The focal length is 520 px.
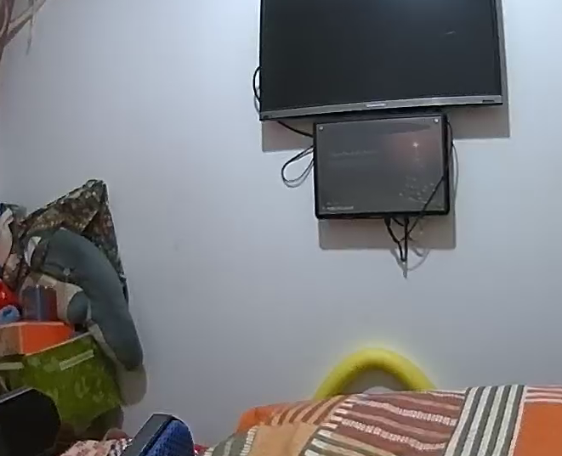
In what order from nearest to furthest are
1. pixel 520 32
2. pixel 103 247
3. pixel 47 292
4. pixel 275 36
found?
pixel 520 32 < pixel 275 36 < pixel 47 292 < pixel 103 247

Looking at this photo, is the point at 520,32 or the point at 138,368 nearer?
the point at 520,32

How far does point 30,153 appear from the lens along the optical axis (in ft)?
6.782

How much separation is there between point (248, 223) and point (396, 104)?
23.77 inches

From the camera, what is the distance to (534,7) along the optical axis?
1364 millimetres

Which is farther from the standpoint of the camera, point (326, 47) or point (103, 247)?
point (103, 247)

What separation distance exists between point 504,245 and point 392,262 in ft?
1.117

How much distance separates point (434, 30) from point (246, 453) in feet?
4.028

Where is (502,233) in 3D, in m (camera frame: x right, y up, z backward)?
(0.639, -0.009, -1.429)

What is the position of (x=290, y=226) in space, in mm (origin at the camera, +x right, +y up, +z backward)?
(29, 5, -1666)

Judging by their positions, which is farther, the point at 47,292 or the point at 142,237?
the point at 142,237

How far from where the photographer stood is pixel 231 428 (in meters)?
1.784

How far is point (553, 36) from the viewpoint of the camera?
4.422ft

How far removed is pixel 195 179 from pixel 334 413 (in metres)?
1.119

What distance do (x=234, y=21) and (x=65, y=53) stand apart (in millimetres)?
799

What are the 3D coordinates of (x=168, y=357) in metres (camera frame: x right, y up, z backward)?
(-0.423, -0.458, -1.856)

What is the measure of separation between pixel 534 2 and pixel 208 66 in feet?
3.529

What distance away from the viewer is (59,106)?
2.003 m

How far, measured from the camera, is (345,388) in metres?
1.590

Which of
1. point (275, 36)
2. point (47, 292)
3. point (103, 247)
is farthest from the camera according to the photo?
point (103, 247)

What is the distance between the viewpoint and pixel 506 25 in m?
1.399

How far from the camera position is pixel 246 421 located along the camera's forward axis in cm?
92.9

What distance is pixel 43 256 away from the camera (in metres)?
1.782
